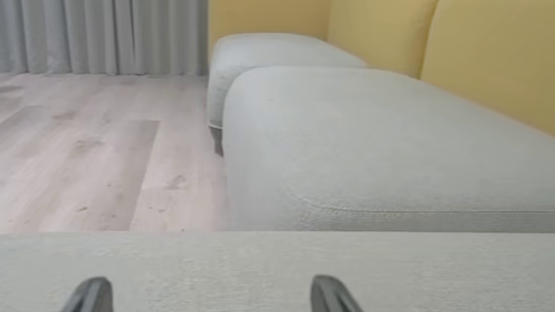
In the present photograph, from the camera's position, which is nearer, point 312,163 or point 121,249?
point 121,249

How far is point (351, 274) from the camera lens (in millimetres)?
372

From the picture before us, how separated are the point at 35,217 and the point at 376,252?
1127 mm

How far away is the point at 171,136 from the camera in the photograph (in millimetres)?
2115

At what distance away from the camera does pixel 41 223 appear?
4.066 ft

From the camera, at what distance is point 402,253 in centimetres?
41.8

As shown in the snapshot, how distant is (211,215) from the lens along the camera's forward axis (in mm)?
1367

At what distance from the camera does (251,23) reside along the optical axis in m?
2.99

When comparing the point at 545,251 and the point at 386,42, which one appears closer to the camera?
the point at 545,251

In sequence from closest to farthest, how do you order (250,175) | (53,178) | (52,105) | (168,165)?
(250,175), (53,178), (168,165), (52,105)

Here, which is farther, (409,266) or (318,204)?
(318,204)

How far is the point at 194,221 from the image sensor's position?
1.32 m

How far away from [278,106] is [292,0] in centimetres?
197.9

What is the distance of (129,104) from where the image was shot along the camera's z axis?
266.3cm

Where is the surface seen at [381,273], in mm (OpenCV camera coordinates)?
(78, 88, 379)

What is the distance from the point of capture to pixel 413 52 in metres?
1.78

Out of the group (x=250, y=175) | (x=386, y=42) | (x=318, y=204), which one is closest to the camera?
(x=318, y=204)

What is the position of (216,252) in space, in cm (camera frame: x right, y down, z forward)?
(-5.0, 7.9, 40.7)

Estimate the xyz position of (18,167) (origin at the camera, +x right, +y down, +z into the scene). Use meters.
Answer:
(-0.888, 0.029, 1.652)

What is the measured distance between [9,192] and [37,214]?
0.674ft

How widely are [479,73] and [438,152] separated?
0.70 m

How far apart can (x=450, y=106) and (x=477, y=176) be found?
0.45m

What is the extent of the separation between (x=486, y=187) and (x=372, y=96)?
50.6 cm
